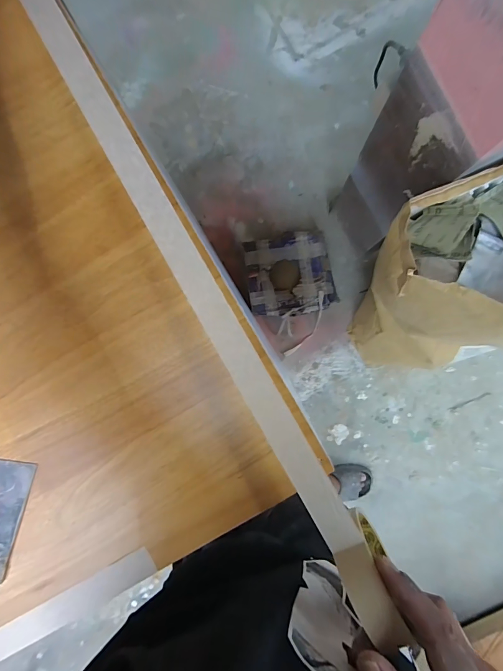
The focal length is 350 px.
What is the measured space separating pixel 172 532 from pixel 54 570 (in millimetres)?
104

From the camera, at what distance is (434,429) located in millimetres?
1246

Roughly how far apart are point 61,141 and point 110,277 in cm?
11.8

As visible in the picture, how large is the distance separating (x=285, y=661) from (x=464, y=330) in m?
0.65

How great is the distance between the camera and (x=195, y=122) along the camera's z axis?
1283 mm

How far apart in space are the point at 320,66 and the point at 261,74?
8.20 inches

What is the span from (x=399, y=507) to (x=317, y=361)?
598 mm

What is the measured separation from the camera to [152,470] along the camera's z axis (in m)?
0.29

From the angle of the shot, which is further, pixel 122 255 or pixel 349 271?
pixel 349 271

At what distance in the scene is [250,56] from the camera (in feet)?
4.11

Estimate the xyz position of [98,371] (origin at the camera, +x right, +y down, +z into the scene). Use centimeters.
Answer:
(-12.5, 3.0, 28.8)

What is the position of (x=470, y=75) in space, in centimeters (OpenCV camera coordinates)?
(28.7, -34.1, 46.0)

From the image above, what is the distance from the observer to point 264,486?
0.928ft

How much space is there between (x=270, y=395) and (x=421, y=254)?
1.907 ft

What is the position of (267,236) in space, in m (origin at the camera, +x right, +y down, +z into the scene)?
(0.059, -0.351, 1.250)

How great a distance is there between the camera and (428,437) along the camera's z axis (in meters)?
1.24

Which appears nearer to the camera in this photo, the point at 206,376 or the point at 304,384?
the point at 206,376

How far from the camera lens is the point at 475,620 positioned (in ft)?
3.86

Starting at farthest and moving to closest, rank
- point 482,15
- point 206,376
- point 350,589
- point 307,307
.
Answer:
point 307,307
point 482,15
point 206,376
point 350,589

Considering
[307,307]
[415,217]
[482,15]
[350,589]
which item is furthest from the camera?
[307,307]

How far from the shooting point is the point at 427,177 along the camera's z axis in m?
0.64

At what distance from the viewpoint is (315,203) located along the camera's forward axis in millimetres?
1239

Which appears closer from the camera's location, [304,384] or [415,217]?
[415,217]
